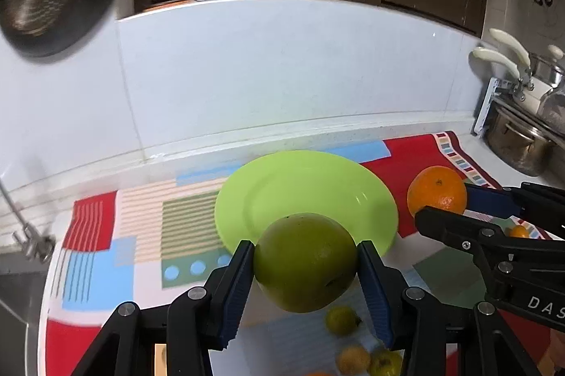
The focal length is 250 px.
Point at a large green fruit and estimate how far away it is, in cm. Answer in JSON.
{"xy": [304, 259], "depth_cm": 9.6}
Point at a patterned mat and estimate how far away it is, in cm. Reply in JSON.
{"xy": [137, 230], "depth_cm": 26.3}
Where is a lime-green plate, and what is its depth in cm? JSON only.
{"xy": [267, 173], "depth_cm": 34.3}
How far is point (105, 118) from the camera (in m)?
0.250
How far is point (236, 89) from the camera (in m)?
0.309
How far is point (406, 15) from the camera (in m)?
0.318
